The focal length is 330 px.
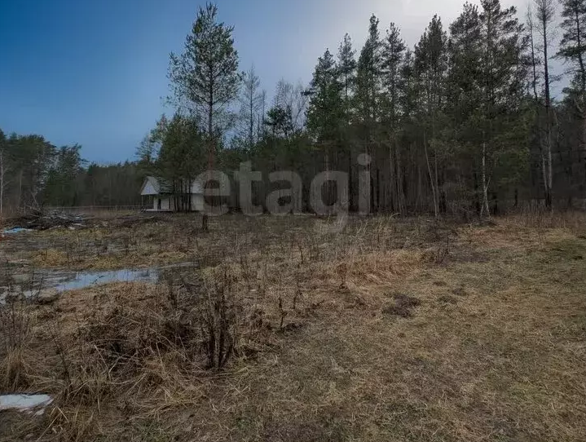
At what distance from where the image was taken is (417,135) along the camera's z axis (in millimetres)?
22574

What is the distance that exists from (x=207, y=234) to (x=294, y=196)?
17168 mm

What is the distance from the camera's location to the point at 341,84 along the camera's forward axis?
25047 millimetres

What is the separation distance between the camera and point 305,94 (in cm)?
2841

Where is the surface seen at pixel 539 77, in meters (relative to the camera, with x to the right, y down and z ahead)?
(15.53, -9.18, 20.81)

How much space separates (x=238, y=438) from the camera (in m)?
2.23

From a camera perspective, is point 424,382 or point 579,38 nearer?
point 424,382

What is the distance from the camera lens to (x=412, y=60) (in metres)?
21.5

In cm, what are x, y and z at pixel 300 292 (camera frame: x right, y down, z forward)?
(10, 104, 510)

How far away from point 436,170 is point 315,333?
17.9 metres

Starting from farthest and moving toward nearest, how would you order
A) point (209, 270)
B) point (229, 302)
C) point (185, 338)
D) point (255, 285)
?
point (209, 270)
point (255, 285)
point (229, 302)
point (185, 338)

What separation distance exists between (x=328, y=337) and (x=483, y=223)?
42.2 feet

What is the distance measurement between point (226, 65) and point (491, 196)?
1628 centimetres

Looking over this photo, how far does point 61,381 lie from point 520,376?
12.4 ft

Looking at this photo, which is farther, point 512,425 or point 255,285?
point 255,285

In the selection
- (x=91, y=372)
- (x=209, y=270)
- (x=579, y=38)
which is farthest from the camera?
(x=579, y=38)

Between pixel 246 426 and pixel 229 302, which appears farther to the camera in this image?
pixel 229 302

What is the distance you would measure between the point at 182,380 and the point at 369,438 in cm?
152

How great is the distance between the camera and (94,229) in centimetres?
1744

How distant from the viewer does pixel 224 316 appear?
10.6 feet

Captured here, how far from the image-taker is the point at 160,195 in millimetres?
37279

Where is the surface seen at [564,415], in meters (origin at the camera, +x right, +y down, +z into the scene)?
(1.84, 1.31, 2.45)

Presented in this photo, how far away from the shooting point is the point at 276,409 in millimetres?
2537
